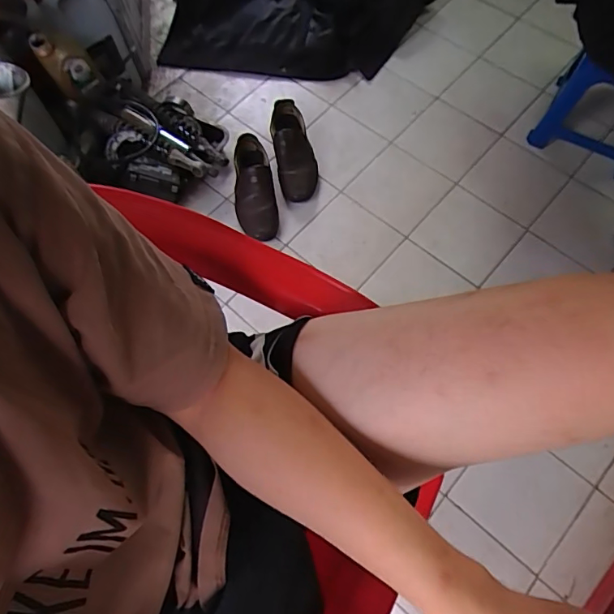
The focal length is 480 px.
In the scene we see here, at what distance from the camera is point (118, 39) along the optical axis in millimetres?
1182

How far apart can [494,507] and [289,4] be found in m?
1.386

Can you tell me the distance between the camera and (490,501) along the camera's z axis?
35.78 inches

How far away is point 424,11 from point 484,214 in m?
0.707

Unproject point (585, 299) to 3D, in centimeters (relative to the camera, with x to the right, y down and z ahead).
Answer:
(16.5, -0.4, 28.6)

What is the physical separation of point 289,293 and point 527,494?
0.727 meters

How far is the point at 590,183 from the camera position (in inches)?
46.61

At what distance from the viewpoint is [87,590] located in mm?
311

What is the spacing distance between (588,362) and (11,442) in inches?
12.10

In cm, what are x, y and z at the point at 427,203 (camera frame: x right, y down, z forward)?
(29.0, -24.9, 115.5)

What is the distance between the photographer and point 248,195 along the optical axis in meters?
1.107

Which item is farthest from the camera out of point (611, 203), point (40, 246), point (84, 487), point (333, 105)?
point (333, 105)

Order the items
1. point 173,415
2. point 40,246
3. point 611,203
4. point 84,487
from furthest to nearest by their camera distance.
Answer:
1. point 611,203
2. point 173,415
3. point 84,487
4. point 40,246

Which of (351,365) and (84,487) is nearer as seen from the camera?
(84,487)

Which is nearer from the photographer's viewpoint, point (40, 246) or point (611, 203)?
point (40, 246)

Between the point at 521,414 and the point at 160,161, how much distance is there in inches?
39.87

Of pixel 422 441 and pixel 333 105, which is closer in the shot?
pixel 422 441

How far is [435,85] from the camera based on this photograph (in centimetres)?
131.8

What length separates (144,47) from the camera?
130.8 cm

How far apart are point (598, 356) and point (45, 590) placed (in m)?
0.355

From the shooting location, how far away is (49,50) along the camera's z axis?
99.7cm

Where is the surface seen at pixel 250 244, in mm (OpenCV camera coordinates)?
(-55, -60, 466)

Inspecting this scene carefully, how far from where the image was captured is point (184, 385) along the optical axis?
1.072 ft
